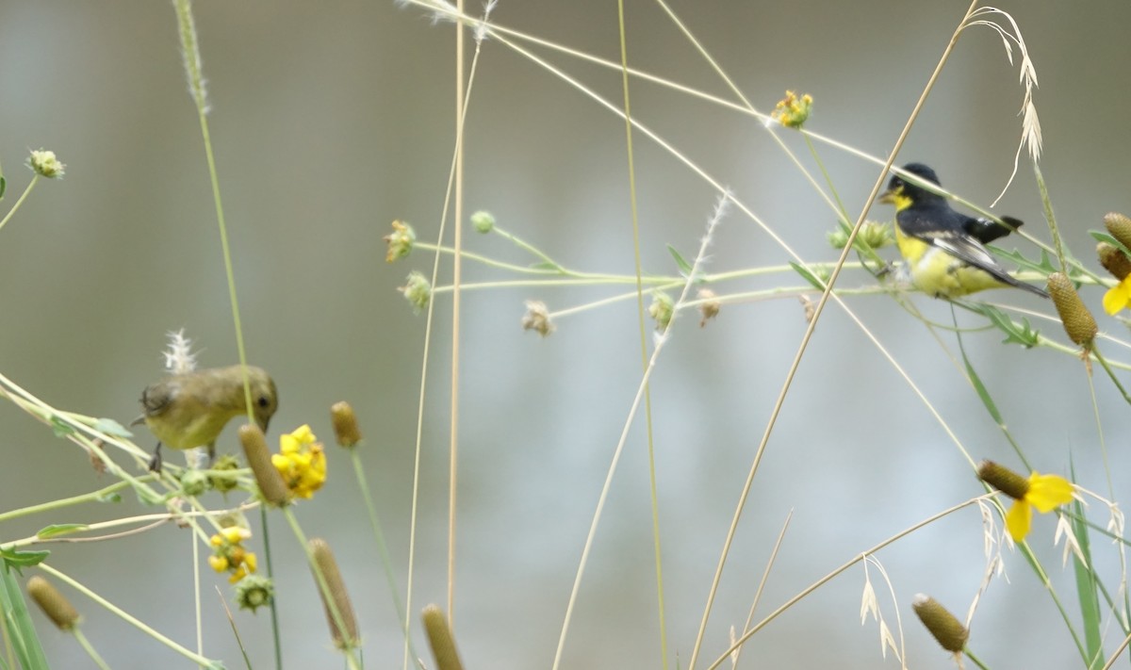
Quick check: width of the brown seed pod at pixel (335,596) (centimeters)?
Something like 1.4 cm.
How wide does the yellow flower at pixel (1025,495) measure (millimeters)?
Maybe 39 mm.
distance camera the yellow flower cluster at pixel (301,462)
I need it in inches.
About 29.0 in.
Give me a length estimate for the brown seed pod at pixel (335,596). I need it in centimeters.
Around 5.8 cm long.
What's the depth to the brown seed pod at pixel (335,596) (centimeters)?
About 69.5 cm.
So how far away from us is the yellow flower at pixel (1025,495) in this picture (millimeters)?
Somewhere near 757 mm.
